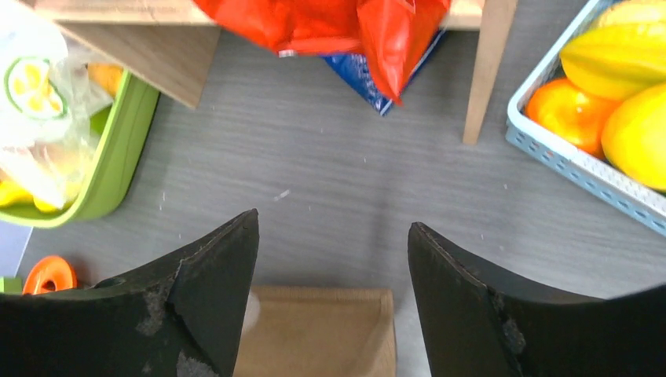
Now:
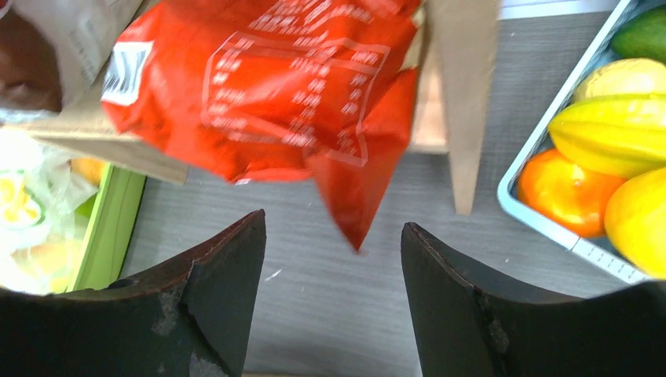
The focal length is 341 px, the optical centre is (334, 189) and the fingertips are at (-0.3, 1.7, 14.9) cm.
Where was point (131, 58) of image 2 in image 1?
out of view
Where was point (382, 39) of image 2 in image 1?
out of view
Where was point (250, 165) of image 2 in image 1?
[295, 31]
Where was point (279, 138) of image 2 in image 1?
out of view
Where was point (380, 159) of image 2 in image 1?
[425, 15]
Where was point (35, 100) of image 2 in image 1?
out of view
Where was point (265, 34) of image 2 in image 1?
out of view
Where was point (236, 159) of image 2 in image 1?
[287, 18]
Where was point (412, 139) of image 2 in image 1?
[451, 9]
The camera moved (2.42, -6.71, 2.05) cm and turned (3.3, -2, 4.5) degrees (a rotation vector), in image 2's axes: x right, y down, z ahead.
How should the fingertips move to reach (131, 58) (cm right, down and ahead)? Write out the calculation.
In image 1: out of view, so can't triangulate
Estimated depth ≈ 17.5 cm
Right of the camera ≈ -10.6 cm
Down from the camera ≈ -6.8 cm
From the fingertips = (right, down, depth) - fingertips = (-10.6, -6.8, 17.5) - (-0.3, 1.7, 14.9) = (-10.3, -8.5, 2.6) cm
Between the fingers? no
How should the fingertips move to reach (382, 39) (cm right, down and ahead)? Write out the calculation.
In image 1: out of view, so can't triangulate
Estimated depth ≈ 13.7 cm
Right of the camera = (x - centre x) × depth / focal length = (382 - 334) × 13.7 / 341 = 1.9 cm
Down from the camera = (y - centre y) × depth / focal length = (39 - 189) × 13.7 / 341 = -6.0 cm
From the fingertips = (right, down, depth) - fingertips = (1.9, -6.0, 13.7) - (-0.3, 1.7, 14.9) = (2.2, -7.7, -1.2) cm
Between the fingers? no
